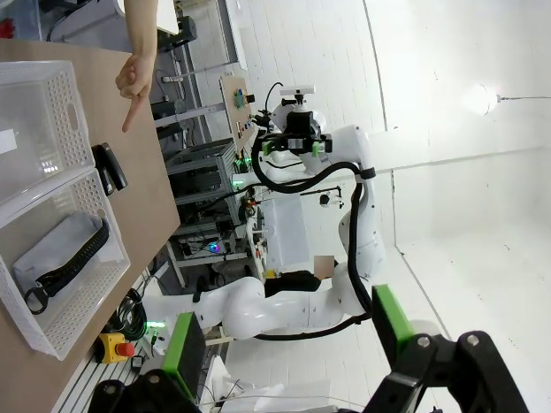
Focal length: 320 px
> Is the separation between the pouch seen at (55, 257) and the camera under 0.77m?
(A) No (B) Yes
(B)
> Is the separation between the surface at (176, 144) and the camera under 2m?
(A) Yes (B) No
(B)
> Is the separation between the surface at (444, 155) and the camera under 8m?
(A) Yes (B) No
(A)
